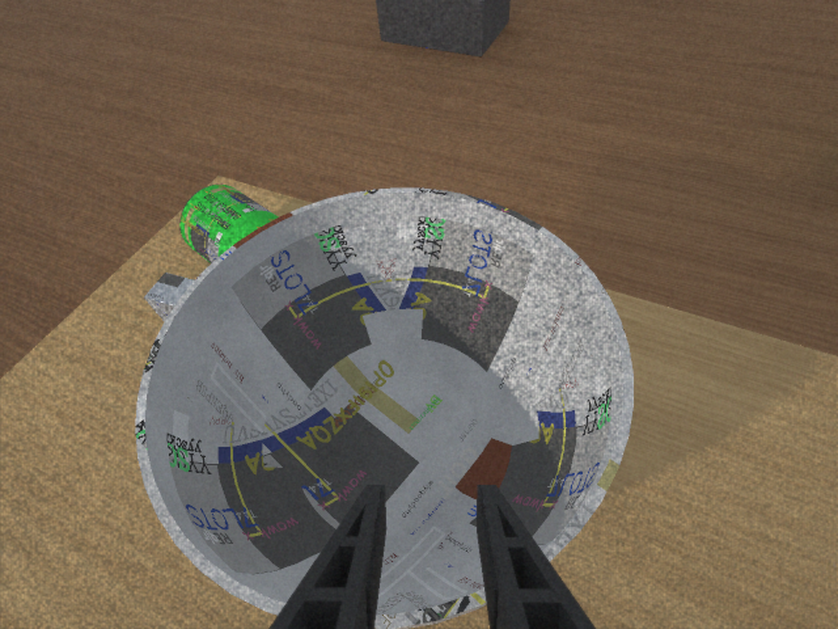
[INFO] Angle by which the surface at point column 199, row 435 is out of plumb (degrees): 16
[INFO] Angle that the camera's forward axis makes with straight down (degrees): 37
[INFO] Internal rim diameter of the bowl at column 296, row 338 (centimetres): 23
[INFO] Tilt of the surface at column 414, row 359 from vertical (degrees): 47
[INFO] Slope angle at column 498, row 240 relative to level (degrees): 82
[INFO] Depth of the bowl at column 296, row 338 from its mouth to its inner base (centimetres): 12
